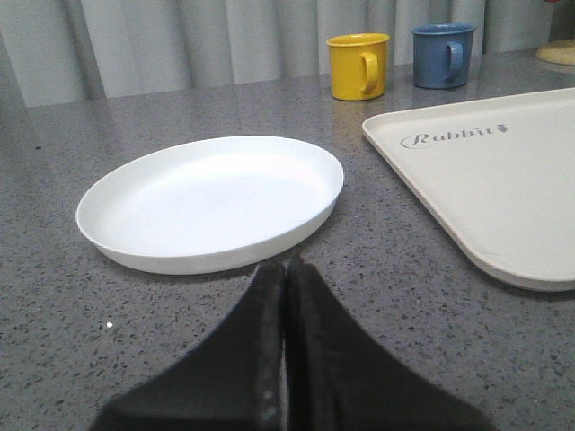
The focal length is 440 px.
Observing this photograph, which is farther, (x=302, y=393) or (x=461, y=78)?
(x=461, y=78)

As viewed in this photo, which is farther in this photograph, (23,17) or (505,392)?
(23,17)

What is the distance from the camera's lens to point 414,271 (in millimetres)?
237

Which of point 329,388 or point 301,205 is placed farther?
point 301,205

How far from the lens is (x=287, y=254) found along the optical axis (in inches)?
10.27

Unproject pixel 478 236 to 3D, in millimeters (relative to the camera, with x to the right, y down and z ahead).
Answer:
(110, 24, 257)

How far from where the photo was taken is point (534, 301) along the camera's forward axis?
8.25 inches

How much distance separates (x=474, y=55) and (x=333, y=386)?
77.8 centimetres

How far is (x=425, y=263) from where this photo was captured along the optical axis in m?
0.24

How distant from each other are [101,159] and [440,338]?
14.81 inches

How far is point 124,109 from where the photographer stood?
0.63 metres

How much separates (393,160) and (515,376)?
0.19 metres

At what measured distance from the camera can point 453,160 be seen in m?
0.35

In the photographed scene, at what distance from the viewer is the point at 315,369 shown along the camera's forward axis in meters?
0.07

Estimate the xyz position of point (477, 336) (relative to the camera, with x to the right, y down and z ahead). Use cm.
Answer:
(8.2, 6.1, 19.3)

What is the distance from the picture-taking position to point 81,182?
39.9 cm

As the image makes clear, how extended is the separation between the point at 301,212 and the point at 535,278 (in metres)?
0.15
